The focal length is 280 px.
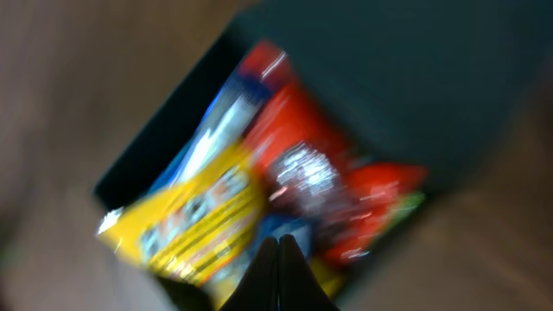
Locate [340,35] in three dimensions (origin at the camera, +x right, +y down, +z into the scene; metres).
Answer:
(0.051, -0.089, 0.211)

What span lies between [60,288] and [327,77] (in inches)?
14.57

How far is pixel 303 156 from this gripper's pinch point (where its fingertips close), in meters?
0.106

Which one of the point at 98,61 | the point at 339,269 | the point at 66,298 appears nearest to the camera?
the point at 339,269

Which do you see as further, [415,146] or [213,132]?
[213,132]

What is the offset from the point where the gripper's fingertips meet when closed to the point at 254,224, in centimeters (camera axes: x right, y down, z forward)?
(-1.3, 1.4, 10.1)

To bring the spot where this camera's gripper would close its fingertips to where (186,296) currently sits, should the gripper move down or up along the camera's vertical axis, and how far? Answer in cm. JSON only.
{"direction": "down", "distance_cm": 6.9}

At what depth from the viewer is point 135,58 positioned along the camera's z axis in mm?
341

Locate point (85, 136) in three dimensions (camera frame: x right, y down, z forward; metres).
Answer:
(-0.231, -0.021, 0.342)

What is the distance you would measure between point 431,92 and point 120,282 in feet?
1.127

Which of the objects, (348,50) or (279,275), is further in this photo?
(348,50)

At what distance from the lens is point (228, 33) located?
0.746 ft

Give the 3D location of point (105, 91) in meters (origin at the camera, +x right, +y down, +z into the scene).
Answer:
(-0.208, -0.078, 0.345)

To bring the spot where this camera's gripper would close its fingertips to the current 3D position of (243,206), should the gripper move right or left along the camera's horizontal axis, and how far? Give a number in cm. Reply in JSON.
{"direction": "left", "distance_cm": 2.1}

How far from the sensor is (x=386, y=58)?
202 millimetres

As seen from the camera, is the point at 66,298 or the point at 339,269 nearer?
the point at 339,269

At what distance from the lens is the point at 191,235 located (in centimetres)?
18.9

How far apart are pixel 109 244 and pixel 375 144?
29.9cm

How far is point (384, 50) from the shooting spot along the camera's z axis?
8.09 inches

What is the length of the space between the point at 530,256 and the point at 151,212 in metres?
0.284

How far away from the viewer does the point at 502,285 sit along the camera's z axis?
0.212 meters

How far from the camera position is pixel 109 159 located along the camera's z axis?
0.327m

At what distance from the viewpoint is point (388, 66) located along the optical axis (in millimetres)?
198

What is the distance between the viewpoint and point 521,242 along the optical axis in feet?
0.701

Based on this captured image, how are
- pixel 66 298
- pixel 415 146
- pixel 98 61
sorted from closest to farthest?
pixel 415 146 < pixel 66 298 < pixel 98 61

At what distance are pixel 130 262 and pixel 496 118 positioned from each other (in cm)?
37.6

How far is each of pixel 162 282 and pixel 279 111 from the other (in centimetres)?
14.9
